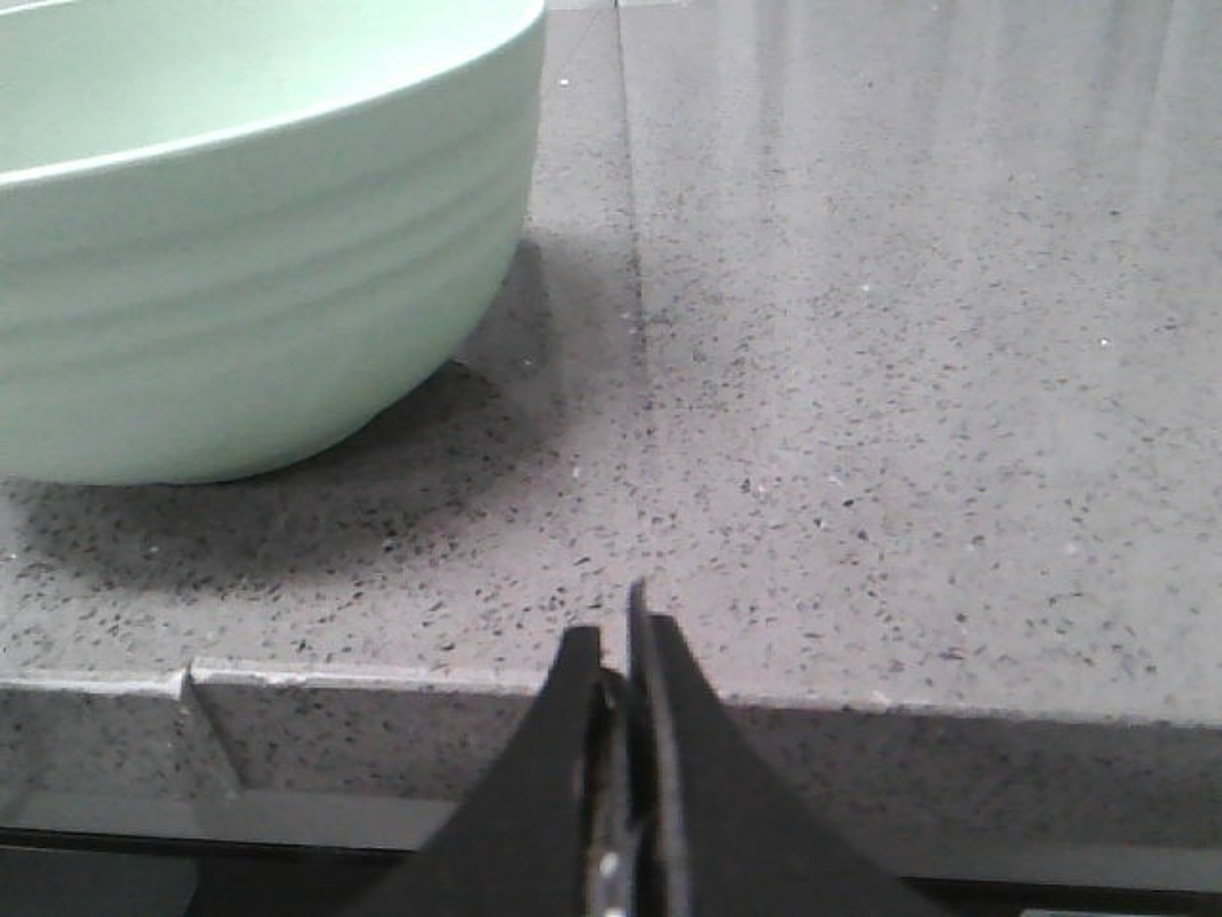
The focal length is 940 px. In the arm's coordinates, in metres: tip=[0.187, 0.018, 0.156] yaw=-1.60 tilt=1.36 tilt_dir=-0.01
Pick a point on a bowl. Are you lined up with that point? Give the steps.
Bowl: at (231, 251)
Where the gripper would land if lowered vertically: (662, 913)
Error right in the picture ≈ -0.063 m
Error up in the picture ≈ 0.074 m
Picture right, in the arm's axes = (cos(yaw), sin(yaw)) = (cos(-1.60), sin(-1.60)) = (-0.029, -1.000)
Picture up, in the arm's axes = (-sin(yaw), cos(yaw)) = (1.000, -0.029)
Move = error right × picture right + error up × picture up = -0.063 × (-0.029, -1.000) + 0.074 × (1.000, -0.029) = (0.076, 0.061) m
Target = tip + move = (0.187, 0.018) + (0.076, 0.061) = (0.263, 0.079) m
Length of the move = √(0.076² + 0.061²) = 0.097 m
Lined up (within 0.02 m)? 0.097 ≥ 0.02, so no
